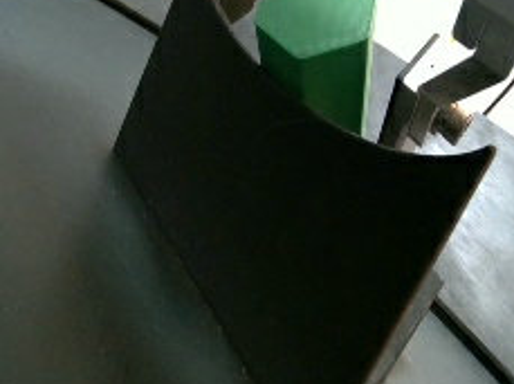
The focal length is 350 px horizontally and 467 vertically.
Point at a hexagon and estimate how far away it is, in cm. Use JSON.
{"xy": [315, 21], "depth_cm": 10.8}
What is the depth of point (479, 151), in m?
0.08
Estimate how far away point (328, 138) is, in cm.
9.8
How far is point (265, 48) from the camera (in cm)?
11.3
